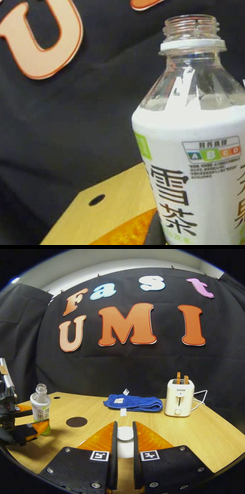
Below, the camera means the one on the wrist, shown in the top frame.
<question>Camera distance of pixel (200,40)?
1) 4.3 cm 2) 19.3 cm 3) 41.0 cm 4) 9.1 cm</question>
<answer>4</answer>
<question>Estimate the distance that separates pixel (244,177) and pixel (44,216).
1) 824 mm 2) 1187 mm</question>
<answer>1</answer>
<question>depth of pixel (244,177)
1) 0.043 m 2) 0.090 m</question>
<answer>2</answer>
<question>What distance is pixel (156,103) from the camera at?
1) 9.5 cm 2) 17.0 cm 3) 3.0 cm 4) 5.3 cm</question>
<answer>1</answer>
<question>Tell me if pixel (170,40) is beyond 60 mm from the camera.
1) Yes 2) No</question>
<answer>1</answer>
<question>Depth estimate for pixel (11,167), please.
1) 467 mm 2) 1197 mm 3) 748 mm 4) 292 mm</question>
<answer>3</answer>
